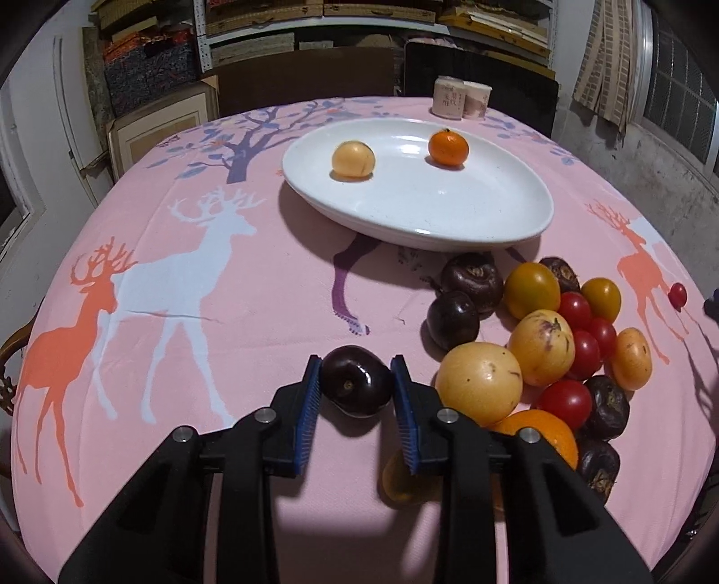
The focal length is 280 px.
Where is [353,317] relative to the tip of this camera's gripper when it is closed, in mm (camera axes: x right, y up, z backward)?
(-1, 22, -30)

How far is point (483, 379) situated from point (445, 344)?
3.5cm

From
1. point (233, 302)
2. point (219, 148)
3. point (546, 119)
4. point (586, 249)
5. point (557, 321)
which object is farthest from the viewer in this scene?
point (546, 119)

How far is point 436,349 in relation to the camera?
0.147 m

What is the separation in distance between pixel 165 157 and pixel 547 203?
543 mm

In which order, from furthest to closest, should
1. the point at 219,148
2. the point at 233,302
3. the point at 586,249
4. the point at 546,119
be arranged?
the point at 546,119 > the point at 219,148 > the point at 586,249 > the point at 233,302

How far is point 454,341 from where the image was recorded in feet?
0.434

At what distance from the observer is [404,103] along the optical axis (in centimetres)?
50.5

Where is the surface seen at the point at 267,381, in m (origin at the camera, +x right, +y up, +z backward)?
(-0.045, -0.044, -0.132)

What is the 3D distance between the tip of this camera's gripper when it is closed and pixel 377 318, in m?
0.039

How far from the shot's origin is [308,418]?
8.6 centimetres

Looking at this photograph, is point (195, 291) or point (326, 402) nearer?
point (326, 402)

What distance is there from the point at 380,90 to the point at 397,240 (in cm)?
130.7

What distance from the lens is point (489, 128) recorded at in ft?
1.428

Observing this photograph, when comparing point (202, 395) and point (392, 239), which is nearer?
point (202, 395)

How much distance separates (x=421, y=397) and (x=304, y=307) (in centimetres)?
9.8

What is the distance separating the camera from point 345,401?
102 mm

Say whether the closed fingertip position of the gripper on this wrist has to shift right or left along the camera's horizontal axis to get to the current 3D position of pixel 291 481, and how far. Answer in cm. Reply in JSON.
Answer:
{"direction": "left", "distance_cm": 2.8}

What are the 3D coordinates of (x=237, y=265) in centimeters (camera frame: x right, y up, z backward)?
(-8.4, 2.2, -18.5)

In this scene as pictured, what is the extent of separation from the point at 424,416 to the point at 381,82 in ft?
4.674

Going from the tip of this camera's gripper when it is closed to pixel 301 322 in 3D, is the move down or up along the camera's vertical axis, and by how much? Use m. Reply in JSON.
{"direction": "up", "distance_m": 0.020}

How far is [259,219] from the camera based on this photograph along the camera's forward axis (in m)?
0.220

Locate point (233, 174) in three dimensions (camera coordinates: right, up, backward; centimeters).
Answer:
(-14.1, 14.0, -27.7)

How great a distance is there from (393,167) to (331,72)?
1.142 m

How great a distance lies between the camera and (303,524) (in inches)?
3.45

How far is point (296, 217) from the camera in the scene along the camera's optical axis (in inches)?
8.72

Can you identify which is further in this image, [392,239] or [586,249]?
[586,249]
